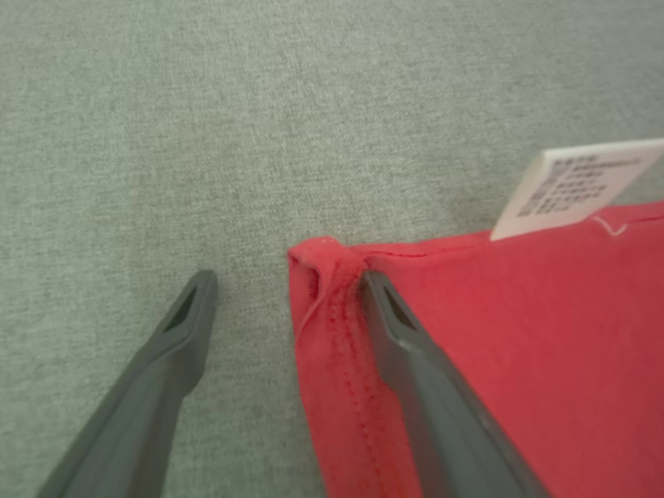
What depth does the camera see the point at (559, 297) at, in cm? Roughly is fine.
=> 11cm
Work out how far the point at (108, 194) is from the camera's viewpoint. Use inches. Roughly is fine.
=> 4in
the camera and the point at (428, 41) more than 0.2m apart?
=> No
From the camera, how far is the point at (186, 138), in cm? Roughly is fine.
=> 11cm
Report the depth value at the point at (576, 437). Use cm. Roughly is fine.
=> 9cm
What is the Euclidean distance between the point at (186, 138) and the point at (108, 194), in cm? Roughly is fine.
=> 3cm
